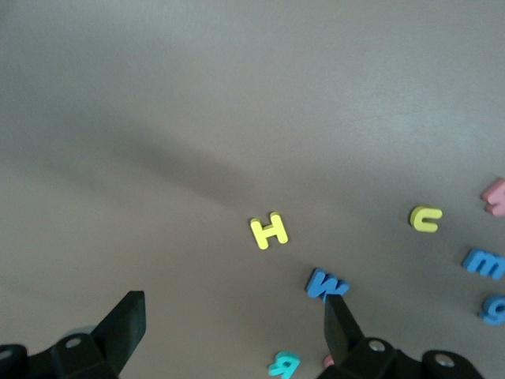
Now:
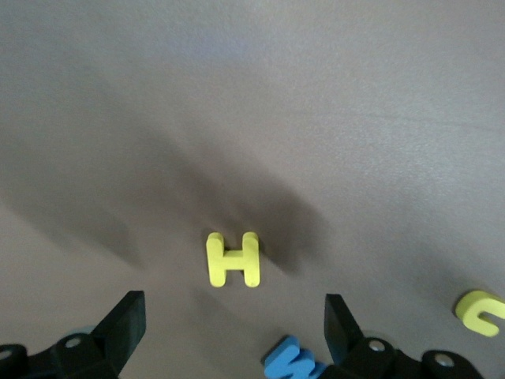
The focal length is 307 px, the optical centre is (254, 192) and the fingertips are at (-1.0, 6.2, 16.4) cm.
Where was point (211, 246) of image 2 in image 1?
[254, 226]
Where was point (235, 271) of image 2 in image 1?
[271, 237]
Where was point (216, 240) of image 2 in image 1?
[257, 222]
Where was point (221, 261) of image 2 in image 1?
[262, 233]
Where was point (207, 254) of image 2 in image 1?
[253, 231]
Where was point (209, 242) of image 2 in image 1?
[252, 224]
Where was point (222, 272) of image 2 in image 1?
[264, 239]
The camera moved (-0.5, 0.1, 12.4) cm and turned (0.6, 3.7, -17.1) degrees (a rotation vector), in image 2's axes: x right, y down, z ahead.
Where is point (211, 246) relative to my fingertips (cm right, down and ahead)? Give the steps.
Same point in image 1: (254, 226)
Lens distortion: small
Corrected for the turn = (254, 226) rotated by (-0.6, -3.7, 17.1) degrees = (224, 225)
Shift in y = 225 − 246 = -21 px
Pixels from centre = 225 − 192 = 33 px
Depth = (focal length × move down − pixels from centre × move ahead) ÷ shift = (307 × 0.1 − 33 × 12.4) ÷ (-21) = (30.7 − 409.2) ÷ (-21) = -378.5 ÷ (-21) = 18.0 cm
Right of the camera = (x − centre x) × depth ÷ focal length = (211 − 254) × 18.0 ÷ 307 = -2.5 cm
Down from the camera = (y − centre y) × depth ÷ focal length = (246 − 192) × 18.0 ÷ 307 = 3.2 cm
From the fingertips = (right, down, depth) − fingertips = (-2.5, 3.2, 18.0) − (-1.0, 6.2, 16.4) = (-1.5, -3.0, 1.6) cm
Is that point where the fingertips would close? no
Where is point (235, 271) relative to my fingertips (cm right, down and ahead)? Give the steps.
Same point in image 1: (271, 237)
Lens distortion: small
Corrected for the turn = (271, 237) rotated by (-0.6, -3.7, 17.1) degrees = (237, 240)
Shift in y = 240 − 271 = -31 px
Pixels from centre = 240 − 192 = 48 px
Depth = (focal length × move down − pixels from centre × move ahead) ÷ shift = (307 × 0.1 − 48 × 12.4) ÷ (-31) = (30.7 − 595.2) ÷ (-31) = -564.5 ÷ (-31) = 18.2 cm
Right of the camera = (x − centre x) × depth ÷ focal length = (235 − 254) × 18.2 ÷ 307 = -1.1 cm
Down from the camera = (y − centre y) × depth ÷ focal length = (271 − 192) × 18.2 ÷ 307 = 4.7 cm
From the fingertips = (right, down, depth) − fingertips = (-1.1, 4.7, 18.2) − (-1.0, 6.2, 16.4) = (-0.1, -1.5, 1.8) cm
Is that point where the fingertips would close? no
